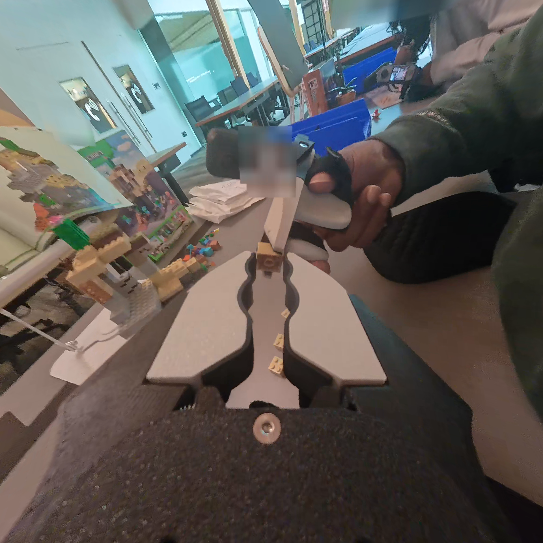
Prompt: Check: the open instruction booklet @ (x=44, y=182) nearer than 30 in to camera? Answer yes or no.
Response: Yes.

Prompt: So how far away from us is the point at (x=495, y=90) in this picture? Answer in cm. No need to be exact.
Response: 23 cm.

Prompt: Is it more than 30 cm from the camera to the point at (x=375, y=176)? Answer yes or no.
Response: No.

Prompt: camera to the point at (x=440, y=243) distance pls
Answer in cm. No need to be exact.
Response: 28 cm.

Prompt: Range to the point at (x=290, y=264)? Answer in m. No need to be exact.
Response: 0.11 m.

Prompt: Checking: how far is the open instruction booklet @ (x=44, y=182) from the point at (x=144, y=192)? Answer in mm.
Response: 238 mm.

